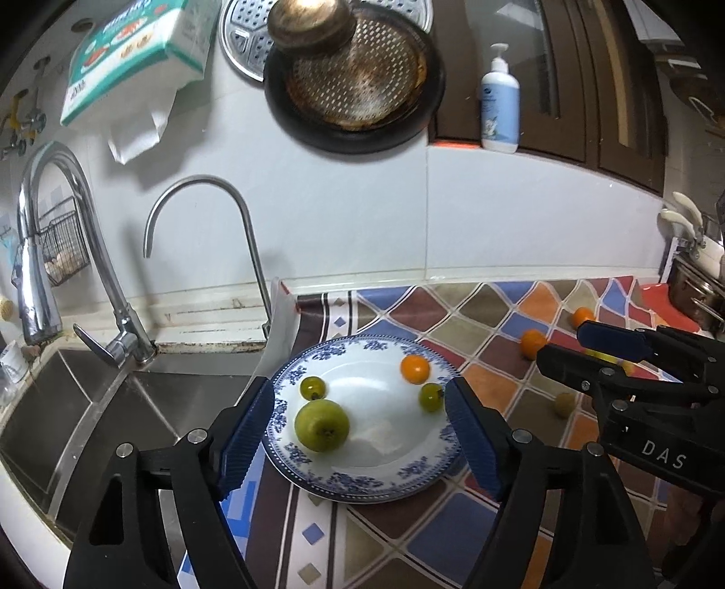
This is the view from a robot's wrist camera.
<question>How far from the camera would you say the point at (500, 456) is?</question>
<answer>0.07 m</answer>
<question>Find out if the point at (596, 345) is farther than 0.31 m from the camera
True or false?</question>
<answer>false</answer>
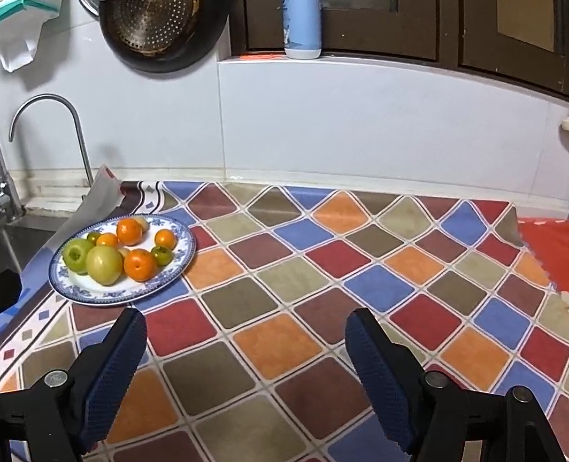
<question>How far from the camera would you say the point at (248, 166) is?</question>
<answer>0.56 m</answer>
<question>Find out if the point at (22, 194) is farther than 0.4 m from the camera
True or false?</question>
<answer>true</answer>
